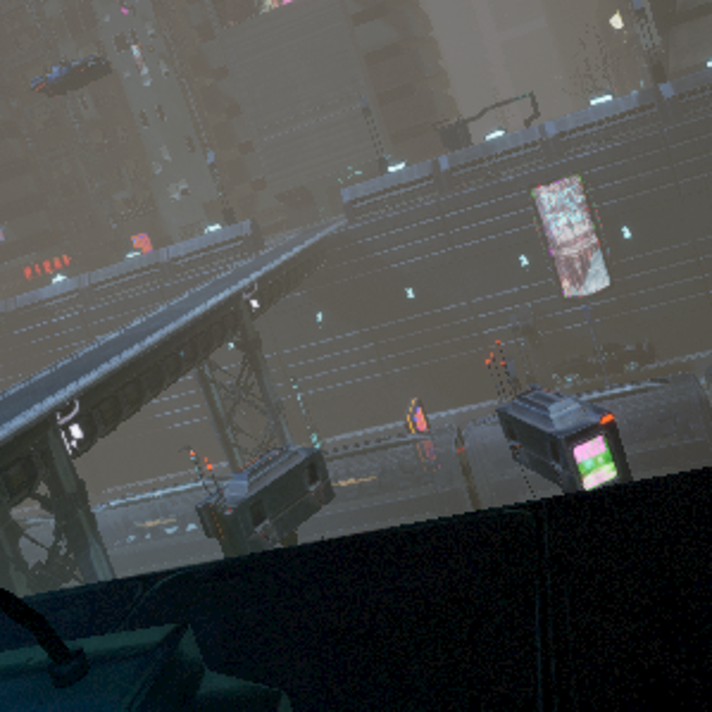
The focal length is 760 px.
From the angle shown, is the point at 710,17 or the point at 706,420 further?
the point at 710,17

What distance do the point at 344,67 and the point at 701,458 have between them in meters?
35.5

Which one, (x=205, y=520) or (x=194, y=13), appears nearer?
(x=205, y=520)

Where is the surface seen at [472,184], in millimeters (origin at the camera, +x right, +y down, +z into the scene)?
(6457, -9650, 41571)

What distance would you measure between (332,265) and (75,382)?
25.7 meters

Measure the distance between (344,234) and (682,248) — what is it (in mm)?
18060

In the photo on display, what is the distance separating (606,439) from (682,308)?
29.5m

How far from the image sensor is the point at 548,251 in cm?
4086

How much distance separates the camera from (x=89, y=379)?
64.8ft

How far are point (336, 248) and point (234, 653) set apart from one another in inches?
1671

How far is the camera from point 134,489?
50.3 meters

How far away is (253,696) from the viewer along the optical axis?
3.97 ft

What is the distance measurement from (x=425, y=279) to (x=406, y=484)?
17.5m

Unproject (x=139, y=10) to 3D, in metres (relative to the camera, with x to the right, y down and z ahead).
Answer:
(-16.37, -26.15, 54.14)

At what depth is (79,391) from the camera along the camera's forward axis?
1849cm

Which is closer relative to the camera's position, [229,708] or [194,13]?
[229,708]

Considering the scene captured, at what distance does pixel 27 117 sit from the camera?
56.6 meters

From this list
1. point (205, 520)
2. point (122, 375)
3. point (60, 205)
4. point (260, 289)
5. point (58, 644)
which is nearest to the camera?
point (58, 644)

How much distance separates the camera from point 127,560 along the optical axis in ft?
114

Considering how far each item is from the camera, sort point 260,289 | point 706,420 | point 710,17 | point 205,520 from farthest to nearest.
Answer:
point 710,17, point 260,289, point 706,420, point 205,520

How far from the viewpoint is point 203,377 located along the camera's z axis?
32884 millimetres

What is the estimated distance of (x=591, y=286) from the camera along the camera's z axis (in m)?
41.4

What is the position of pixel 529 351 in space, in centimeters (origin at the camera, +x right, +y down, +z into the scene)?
(970, -50, 4332)
